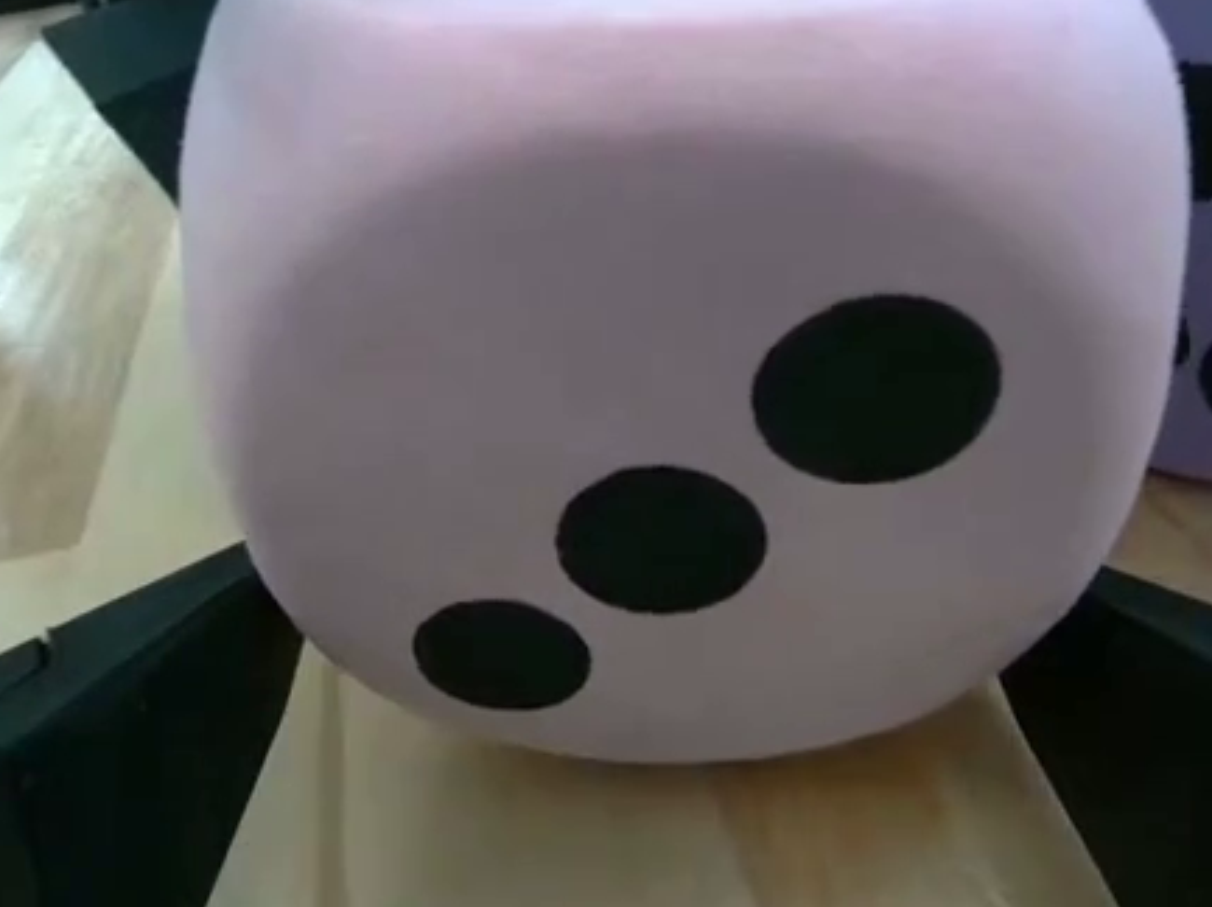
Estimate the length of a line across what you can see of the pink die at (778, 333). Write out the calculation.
True size ≈ 7.1 cm
Opposite edges: (188, 333), (1177, 333)
Size in pixels = 1177 − 188 = 989 px
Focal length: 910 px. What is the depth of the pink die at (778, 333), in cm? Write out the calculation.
Depth = focal length × true size ÷ size in pixels = 910 × 7.1 ÷ 989 = 6.5 cm
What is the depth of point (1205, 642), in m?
0.08
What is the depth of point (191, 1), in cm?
14.4
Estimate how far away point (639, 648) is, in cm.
7.9
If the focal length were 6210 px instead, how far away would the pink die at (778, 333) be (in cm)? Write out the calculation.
Depth = focal length × true size ÷ size in pixels = 6210 × 7.1 ÷ 989 = 44.6 cm
